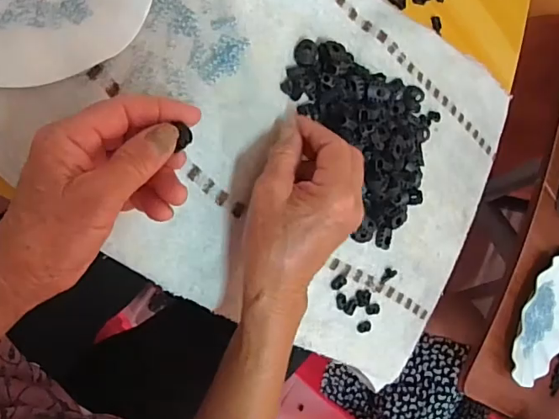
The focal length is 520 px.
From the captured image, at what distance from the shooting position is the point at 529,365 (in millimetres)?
669

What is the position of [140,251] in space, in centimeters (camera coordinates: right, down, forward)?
(-9.9, 3.1, 35.8)

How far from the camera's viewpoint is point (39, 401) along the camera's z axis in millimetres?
369

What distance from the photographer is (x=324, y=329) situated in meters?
0.469

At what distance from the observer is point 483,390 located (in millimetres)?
624

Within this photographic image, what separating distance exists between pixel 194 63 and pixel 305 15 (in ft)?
0.364

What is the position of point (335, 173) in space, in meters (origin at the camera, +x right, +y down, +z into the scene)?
(0.038, -0.024, 0.344)

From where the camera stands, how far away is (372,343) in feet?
1.674

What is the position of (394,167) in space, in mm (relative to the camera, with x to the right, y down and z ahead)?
(105, -37, 458)

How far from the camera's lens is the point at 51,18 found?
0.288m

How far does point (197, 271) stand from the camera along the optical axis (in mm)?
386

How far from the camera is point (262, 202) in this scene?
1.142 feet

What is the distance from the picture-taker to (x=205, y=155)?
37.4 cm
